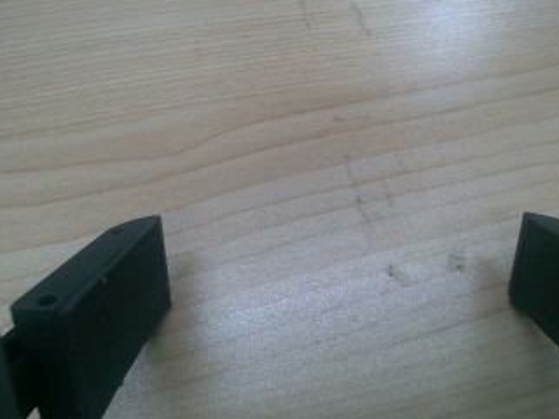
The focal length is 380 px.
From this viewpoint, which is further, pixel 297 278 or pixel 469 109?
pixel 469 109

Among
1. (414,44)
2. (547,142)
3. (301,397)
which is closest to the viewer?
(301,397)

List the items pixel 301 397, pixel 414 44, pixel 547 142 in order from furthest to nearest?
pixel 414 44 > pixel 547 142 > pixel 301 397

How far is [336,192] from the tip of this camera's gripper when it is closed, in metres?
0.01

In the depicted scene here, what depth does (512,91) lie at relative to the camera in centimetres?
13.1

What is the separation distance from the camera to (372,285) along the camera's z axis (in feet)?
0.34

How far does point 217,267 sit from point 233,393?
0.107 feet

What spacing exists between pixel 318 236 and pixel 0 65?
135 millimetres

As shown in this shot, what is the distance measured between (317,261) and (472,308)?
1.71 inches

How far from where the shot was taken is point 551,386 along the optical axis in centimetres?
8.9

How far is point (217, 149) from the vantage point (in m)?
0.12

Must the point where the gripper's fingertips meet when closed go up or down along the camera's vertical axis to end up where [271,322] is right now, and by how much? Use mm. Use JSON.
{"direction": "down", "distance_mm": 22}

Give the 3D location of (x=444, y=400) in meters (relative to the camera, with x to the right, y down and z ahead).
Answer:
(0.040, 0.046, 0.089)

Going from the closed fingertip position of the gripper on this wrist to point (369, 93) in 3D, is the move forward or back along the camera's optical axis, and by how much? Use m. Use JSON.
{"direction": "forward", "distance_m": 0.020}

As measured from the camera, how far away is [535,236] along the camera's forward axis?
7.8cm

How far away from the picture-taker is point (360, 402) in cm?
9.0

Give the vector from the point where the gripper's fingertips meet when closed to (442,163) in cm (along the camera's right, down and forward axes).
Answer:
(3.7, -2.2, 0.6)

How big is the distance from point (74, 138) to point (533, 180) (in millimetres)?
150

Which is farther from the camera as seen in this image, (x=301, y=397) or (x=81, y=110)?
(x=81, y=110)

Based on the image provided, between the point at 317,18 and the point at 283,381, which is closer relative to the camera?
the point at 283,381

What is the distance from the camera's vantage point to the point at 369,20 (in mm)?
150

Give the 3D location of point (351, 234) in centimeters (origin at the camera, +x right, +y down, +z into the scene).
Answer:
(2.1, 0.7, 10.9)

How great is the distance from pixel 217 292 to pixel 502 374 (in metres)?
0.08

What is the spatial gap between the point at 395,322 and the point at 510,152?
0.07 meters

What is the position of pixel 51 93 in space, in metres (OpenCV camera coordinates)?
(-0.081, -0.041, 0.139)

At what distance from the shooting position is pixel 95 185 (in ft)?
0.40

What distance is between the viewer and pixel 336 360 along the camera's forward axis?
0.09 meters
